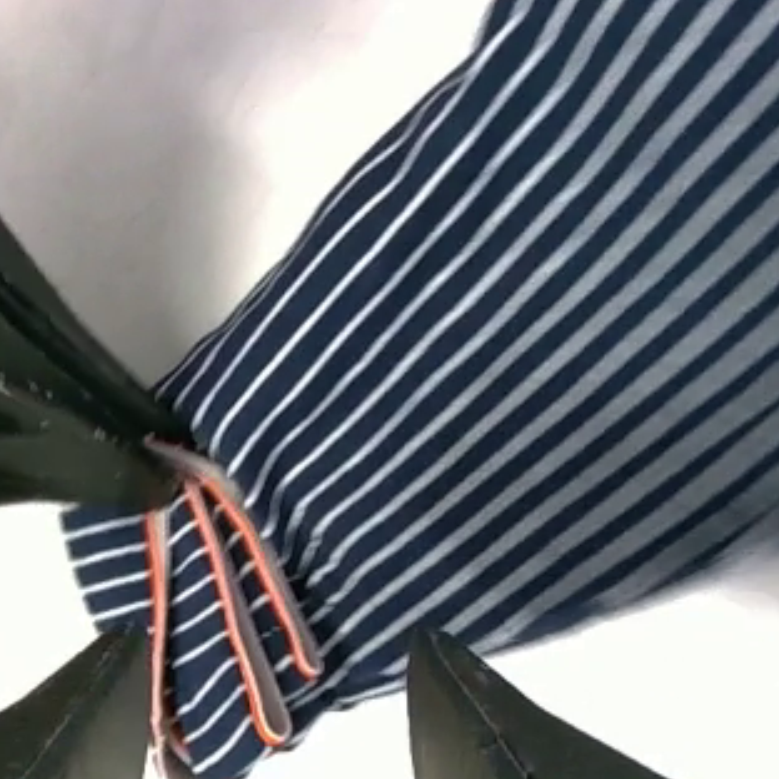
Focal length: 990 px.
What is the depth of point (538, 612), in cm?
18.2
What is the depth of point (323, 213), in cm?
18.8
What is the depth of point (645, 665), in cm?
19.9
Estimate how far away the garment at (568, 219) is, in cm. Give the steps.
True size ≈ 9.9 cm
Edges: (486, 17), (711, 570)
Size in pixels = √((711 − 486)² + (570 − 17)²) = 597 px
Distance = focal length × true size ÷ size in pixels = 990 × 9.9 ÷ 597 = 16.4 cm
